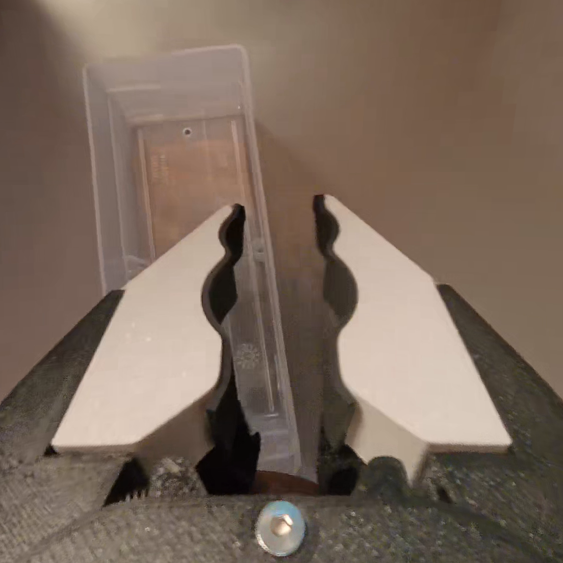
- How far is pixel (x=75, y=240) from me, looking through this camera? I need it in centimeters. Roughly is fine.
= 17
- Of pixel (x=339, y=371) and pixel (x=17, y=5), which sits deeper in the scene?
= pixel (x=17, y=5)
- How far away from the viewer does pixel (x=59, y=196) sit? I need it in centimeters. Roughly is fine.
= 17
